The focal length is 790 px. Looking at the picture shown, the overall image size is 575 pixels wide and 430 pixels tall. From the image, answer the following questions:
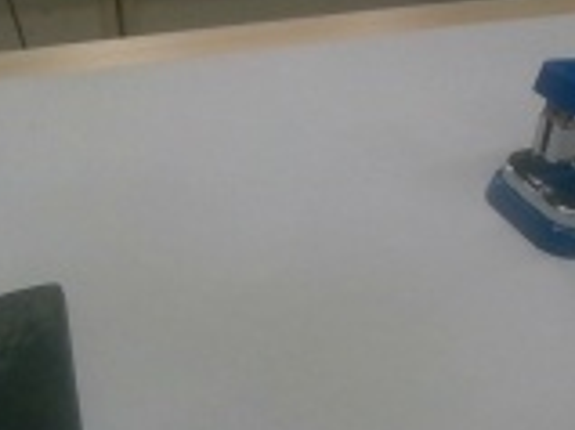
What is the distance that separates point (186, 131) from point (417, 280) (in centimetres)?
14.1

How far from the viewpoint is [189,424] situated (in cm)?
21.3

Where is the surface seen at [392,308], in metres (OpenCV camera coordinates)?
(0.035, 0.031, 0.254)

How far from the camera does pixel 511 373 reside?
228mm

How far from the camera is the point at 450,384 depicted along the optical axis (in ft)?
0.737

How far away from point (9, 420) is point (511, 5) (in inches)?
22.93

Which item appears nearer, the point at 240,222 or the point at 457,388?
the point at 457,388

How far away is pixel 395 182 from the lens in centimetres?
32.3

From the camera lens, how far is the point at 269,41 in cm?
52.2

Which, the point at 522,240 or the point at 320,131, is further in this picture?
the point at 320,131

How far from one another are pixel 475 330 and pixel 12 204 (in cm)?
17.9

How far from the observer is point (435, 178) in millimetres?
327

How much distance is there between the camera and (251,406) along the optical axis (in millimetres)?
218

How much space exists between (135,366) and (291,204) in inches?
4.04

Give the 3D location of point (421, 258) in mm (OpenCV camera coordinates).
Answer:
(48, 16, 279)

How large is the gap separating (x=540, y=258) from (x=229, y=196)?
0.121 meters

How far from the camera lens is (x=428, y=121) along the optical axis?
374 mm

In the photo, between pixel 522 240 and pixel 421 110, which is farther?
pixel 421 110

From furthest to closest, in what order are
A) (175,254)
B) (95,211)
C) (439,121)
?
1. (439,121)
2. (95,211)
3. (175,254)

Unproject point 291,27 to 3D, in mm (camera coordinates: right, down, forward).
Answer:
(4, -127, 546)

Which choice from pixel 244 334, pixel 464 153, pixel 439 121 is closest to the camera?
pixel 244 334

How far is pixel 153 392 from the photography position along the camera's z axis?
223 millimetres

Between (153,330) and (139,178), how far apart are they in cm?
9.4
